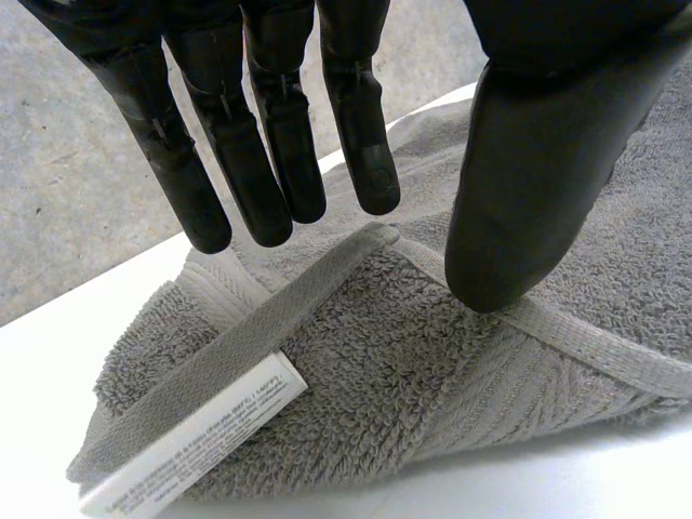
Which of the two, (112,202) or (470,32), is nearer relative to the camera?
(112,202)

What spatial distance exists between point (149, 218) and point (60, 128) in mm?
145

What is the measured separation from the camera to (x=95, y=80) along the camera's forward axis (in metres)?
0.522

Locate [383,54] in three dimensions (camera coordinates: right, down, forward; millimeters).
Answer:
(70, -406, 822)

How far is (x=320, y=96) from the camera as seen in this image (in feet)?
2.403

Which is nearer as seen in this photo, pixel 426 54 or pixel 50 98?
pixel 50 98

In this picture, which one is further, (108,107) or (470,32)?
(470,32)

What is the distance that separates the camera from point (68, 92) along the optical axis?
506mm

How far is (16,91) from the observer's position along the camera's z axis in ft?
1.562

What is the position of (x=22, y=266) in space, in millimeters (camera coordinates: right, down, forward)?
(-379, 4, 490)

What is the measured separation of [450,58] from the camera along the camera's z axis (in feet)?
3.118

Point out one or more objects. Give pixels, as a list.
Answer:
- towel (411,368)
- white label (201,449)

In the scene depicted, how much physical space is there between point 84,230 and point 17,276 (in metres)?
0.087

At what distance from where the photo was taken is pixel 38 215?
497 mm

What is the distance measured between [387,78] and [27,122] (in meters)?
0.603

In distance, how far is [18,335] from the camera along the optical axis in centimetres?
43.3

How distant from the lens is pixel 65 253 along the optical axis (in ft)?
1.693

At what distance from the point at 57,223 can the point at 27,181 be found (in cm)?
5.6
